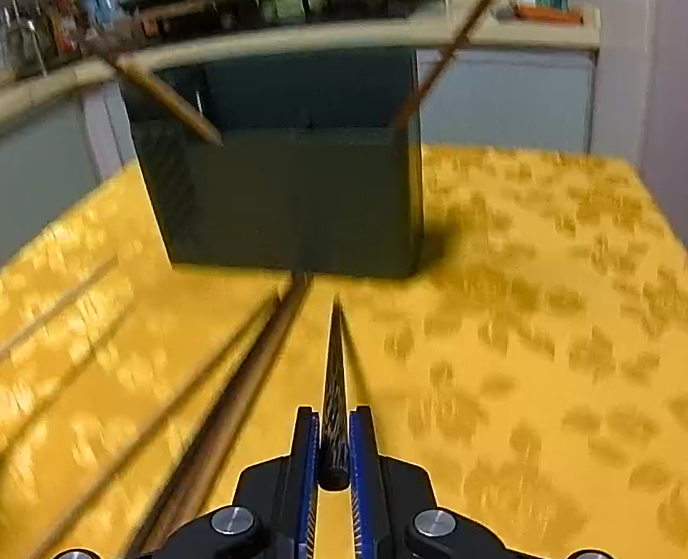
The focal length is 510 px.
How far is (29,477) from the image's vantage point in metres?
0.244

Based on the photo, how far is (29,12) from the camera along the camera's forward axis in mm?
1153

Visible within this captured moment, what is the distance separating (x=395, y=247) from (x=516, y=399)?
0.139m

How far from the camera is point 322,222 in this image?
35.9cm

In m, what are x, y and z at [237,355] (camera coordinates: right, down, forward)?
(-0.069, 0.049, 0.323)

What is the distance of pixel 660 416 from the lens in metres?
0.242

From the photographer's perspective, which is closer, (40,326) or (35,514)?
(35,514)

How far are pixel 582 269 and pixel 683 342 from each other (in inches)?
4.05

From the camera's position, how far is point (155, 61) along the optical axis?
1.042 meters

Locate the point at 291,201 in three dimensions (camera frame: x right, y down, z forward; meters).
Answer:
(-0.037, -0.055, 0.355)

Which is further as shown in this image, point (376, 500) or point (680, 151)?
point (680, 151)

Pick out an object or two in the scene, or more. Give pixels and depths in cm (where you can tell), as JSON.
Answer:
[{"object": "holder", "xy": [289, 197], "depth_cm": 35.3}, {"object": "dark patterned chopstick", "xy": [335, 379]}]

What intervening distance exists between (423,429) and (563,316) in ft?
0.447

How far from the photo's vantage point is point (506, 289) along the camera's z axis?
355mm

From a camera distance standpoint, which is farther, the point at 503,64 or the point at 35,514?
the point at 503,64

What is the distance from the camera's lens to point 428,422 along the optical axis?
26.4 cm

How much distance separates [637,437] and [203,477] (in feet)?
0.763

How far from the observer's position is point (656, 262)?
0.364 m
